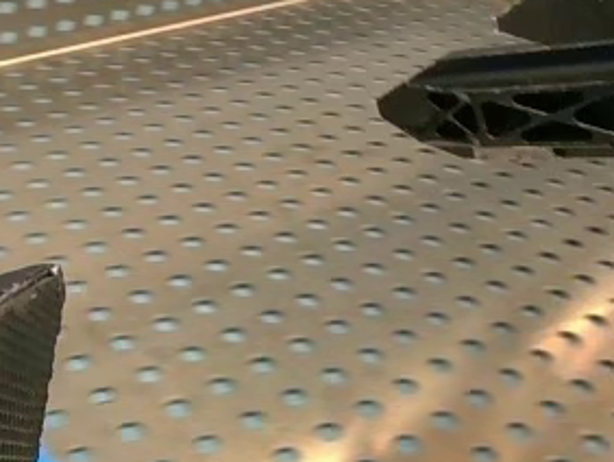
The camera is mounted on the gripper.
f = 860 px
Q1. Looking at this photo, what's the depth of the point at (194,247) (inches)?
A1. It's roughly 11.4 inches from the lens.

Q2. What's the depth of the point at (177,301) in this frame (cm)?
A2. 26.6 centimetres.

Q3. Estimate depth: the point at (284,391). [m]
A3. Depth: 0.244 metres.

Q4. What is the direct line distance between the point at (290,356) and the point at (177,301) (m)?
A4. The distance is about 0.040 metres.

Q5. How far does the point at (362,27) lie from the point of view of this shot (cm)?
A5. 46.0 centimetres.

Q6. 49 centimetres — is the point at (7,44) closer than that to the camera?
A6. yes

